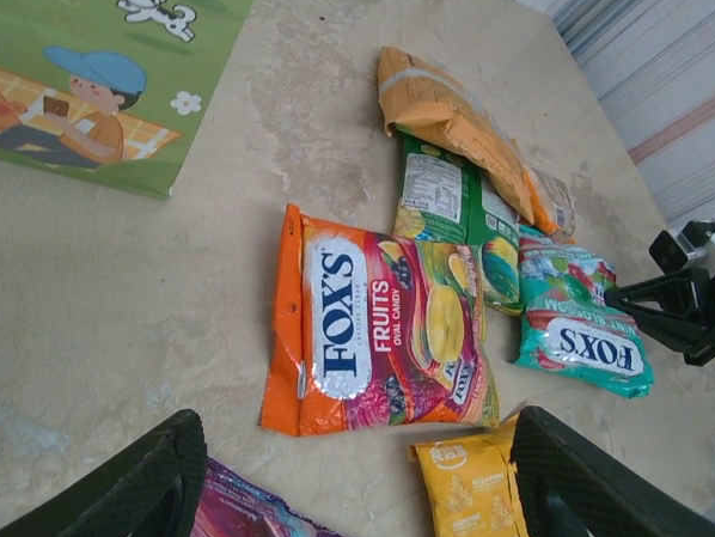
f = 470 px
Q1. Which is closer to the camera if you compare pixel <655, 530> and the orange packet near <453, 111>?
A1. pixel <655, 530>

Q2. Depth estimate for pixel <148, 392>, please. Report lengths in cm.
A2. roughly 22.8 centimetres

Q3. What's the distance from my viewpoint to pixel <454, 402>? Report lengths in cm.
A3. roughly 29.6 centimetres

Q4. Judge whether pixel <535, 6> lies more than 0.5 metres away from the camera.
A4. yes

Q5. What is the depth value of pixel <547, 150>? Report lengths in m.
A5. roughly 0.572 metres

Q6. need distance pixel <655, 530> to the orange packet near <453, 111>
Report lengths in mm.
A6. roughly 341 millimetres

